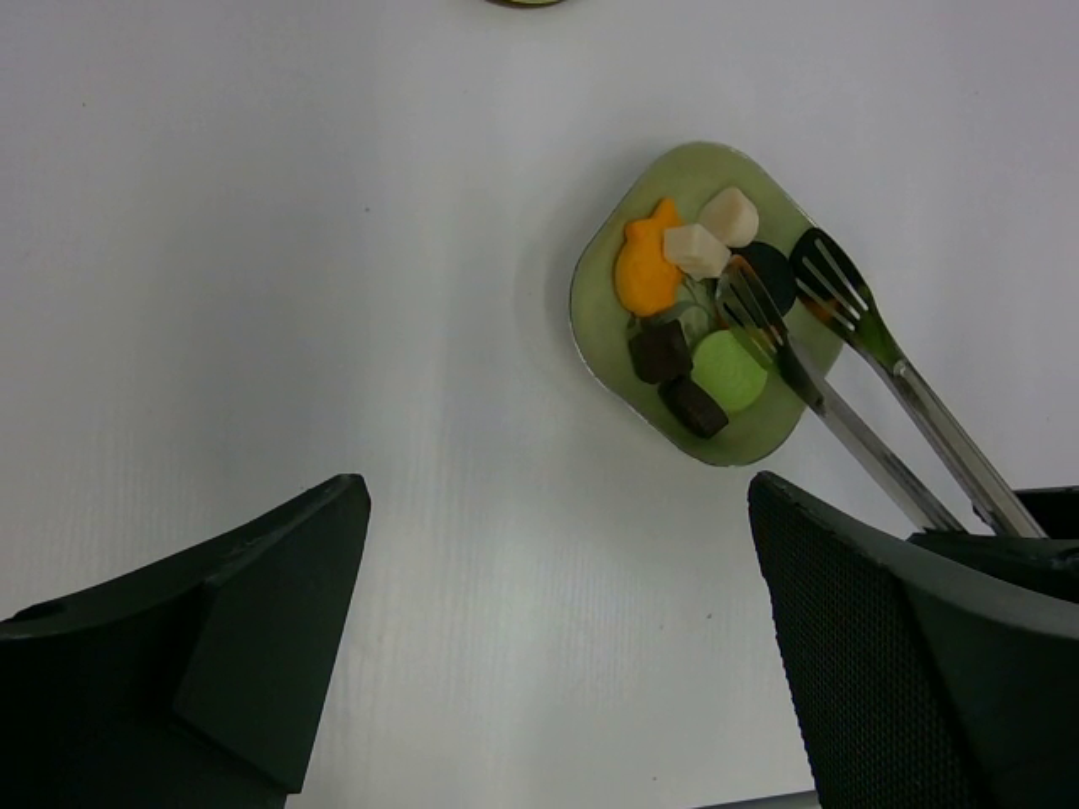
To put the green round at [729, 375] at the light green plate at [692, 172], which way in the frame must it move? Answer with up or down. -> up
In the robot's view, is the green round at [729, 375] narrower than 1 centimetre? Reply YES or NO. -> NO
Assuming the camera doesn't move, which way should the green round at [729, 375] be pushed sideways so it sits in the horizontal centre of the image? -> left
